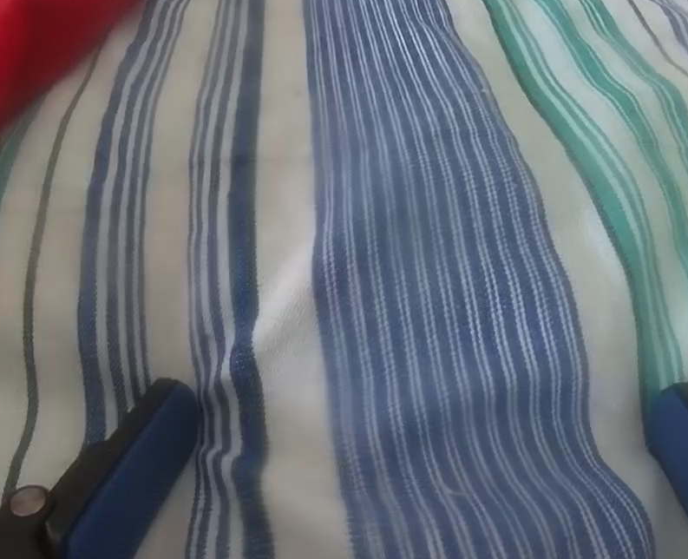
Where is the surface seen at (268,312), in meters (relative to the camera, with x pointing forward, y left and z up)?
(0.106, 0.015, -0.007)

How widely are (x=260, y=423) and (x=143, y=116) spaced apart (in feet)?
0.306

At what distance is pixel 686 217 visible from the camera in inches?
4.61

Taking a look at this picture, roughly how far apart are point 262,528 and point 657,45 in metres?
0.191

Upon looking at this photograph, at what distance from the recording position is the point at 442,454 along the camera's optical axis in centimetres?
9.1

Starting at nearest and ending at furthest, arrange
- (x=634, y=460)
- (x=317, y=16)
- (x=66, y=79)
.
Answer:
(x=634, y=460) → (x=66, y=79) → (x=317, y=16)

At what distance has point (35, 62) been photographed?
13.9cm

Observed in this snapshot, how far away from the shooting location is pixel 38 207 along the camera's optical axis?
119 mm

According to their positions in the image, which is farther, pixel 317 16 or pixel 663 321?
pixel 317 16

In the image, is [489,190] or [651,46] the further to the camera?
[651,46]

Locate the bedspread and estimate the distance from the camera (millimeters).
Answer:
(416, 155), 131 millimeters

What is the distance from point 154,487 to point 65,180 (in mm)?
83

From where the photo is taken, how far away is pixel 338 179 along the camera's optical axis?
126mm

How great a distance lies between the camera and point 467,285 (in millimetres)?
108

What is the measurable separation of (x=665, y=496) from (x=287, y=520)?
0.231 feet

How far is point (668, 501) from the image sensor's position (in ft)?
0.270

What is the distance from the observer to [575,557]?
0.253ft

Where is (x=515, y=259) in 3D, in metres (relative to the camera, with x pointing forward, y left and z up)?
(0.111, -0.037, 0.004)
